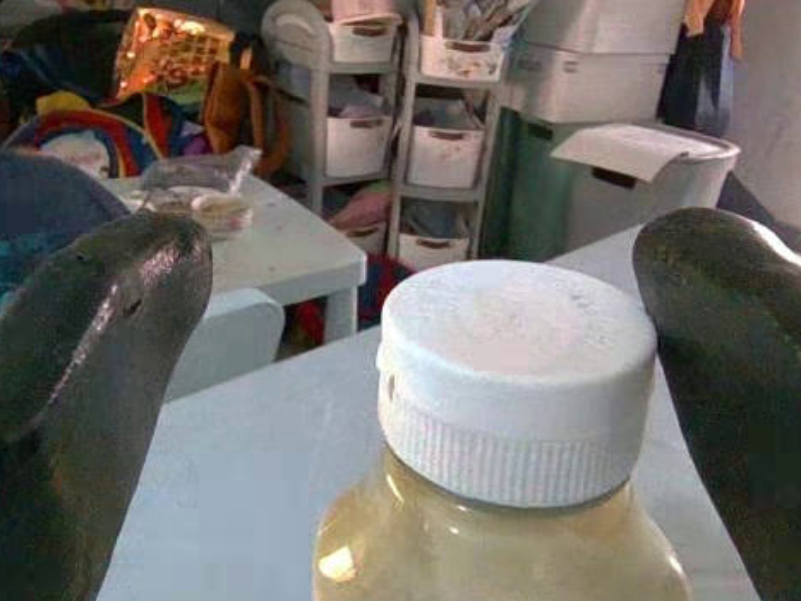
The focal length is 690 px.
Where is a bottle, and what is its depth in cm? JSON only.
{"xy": [498, 510], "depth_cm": 7.9}
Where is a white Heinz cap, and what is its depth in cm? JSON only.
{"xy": [518, 364], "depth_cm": 7.9}
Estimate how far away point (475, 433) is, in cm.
7.7
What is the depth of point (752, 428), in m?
0.074
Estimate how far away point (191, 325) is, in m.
0.098
